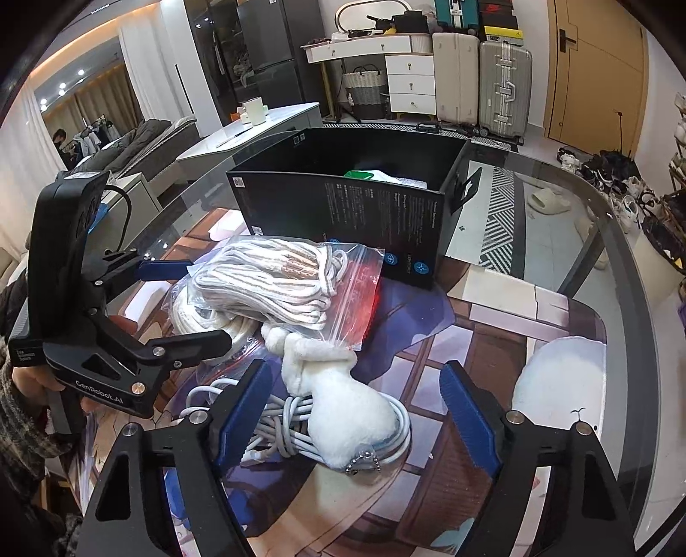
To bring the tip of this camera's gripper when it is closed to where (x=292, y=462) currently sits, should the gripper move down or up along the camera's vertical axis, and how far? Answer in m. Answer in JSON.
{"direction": "down", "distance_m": 0.054}

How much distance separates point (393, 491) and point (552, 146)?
228.3cm

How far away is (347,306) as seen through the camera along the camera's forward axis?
0.140 meters

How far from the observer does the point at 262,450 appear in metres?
0.117

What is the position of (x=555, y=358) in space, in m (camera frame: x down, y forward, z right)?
(0.040, 0.131, 0.129)

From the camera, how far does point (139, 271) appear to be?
0.546ft

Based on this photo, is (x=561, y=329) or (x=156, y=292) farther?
(x=156, y=292)

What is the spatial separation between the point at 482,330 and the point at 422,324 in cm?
4.0

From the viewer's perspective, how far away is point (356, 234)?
16.9cm

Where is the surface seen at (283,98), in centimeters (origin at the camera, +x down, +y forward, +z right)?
(-173.9, 176.3, -63.5)

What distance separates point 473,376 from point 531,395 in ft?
0.131

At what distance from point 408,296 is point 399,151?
144mm

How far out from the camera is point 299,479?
11.3 centimetres

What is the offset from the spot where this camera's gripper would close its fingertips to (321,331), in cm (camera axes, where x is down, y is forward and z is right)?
(-2.0, -0.5, -1.7)

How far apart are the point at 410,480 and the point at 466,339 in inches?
3.55

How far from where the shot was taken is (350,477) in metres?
0.112

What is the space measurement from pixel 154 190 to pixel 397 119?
183.3 centimetres

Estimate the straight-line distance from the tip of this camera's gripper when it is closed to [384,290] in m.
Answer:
0.069

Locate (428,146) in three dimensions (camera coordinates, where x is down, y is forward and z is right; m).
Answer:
(-0.135, 0.202, 0.065)

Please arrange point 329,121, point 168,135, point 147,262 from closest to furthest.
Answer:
point 147,262
point 168,135
point 329,121

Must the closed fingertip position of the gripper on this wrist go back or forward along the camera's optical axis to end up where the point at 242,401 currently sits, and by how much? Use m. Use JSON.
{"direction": "back", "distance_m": 0.051}

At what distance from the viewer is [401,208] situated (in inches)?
5.41

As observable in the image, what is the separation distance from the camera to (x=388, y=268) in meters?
0.179

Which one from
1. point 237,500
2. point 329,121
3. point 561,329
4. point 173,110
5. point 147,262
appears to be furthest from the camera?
point 173,110

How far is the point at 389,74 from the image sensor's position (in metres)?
1.350

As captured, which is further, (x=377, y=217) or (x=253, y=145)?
(x=253, y=145)

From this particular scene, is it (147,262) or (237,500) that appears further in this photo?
(147,262)
